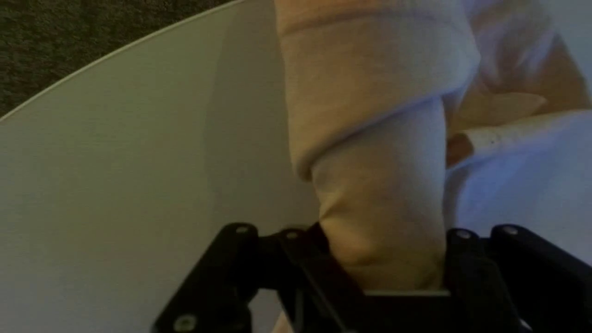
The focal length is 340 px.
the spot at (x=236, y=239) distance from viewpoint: 11.8cm
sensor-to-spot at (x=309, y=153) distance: 13.2cm
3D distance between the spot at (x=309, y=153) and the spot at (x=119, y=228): 16.4cm
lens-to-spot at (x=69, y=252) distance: 23.5cm
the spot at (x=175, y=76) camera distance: 20.2cm
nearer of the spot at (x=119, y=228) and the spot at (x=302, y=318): the spot at (x=302, y=318)
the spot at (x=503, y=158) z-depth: 18.3cm
